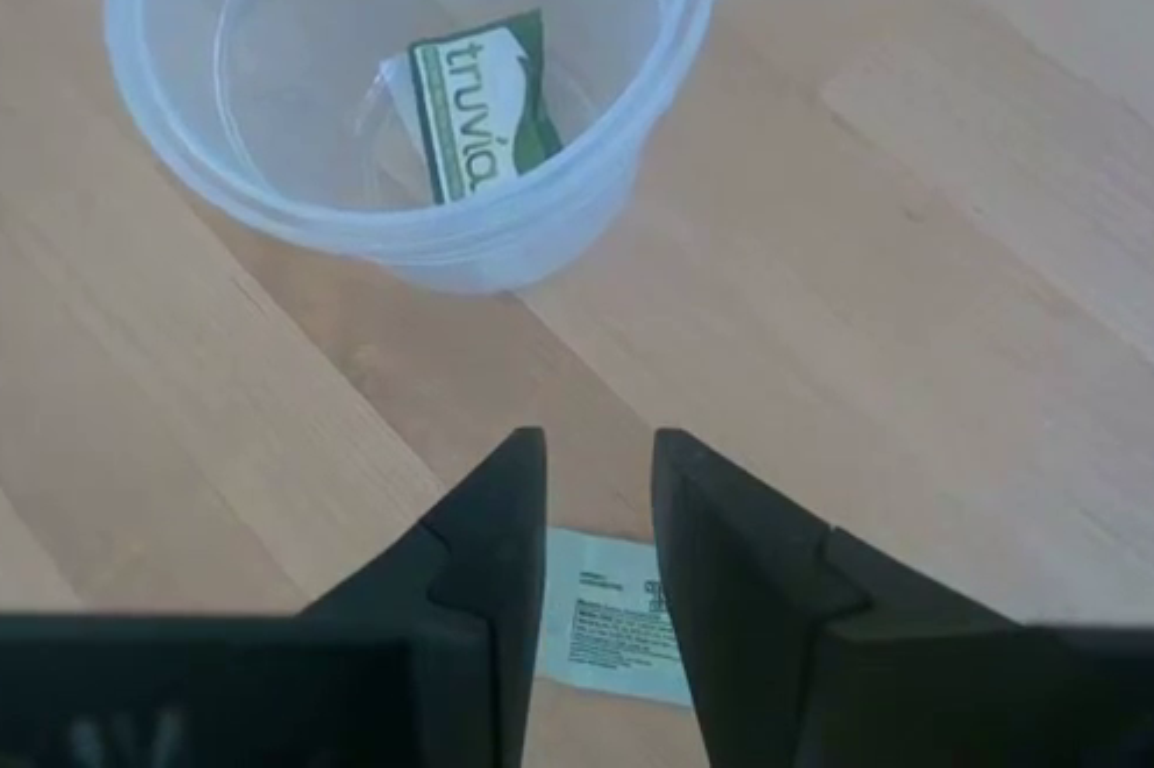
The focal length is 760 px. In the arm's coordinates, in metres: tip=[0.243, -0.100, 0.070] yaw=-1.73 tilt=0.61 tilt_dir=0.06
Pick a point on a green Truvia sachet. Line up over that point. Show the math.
Green Truvia sachet: pixel (480, 117)
Where the gripper would land: (611, 496)
Error right in the picture ≈ -0.032 m
Error up in the picture ≈ 0.101 m
Picture right, in the arm's axes = (cos(yaw), sin(yaw)) = (cos(-1.73), sin(-1.73)) = (-0.159, -0.987)
Picture up, in the arm's axes = (-sin(yaw), cos(yaw)) = (0.987, -0.159)
Move = error right · picture right + error up · picture up = -0.032 · (-0.159, -0.987) + 0.101 · (0.987, -0.159) = (0.105, 0.016) m
Goal = tip + move = (0.243, -0.100) + (0.105, 0.016) = (0.348, -0.084) m
Distance to move = √(0.105² + 0.016²) = 0.106 m
Lined up before moving (within 0.02 m)? 0.106 ≥ 0.02, so no
